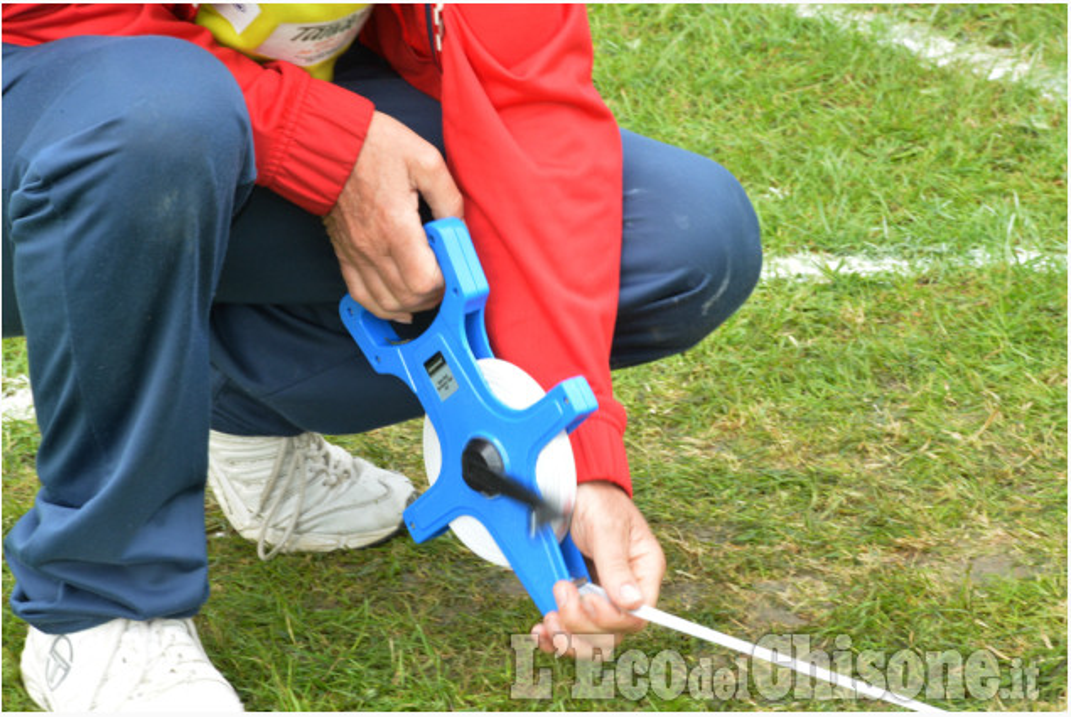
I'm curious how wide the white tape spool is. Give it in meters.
About 0.14 meters.
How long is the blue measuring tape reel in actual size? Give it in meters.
About 0.29 meters.
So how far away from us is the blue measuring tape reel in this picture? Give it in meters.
About 1.52 meters.
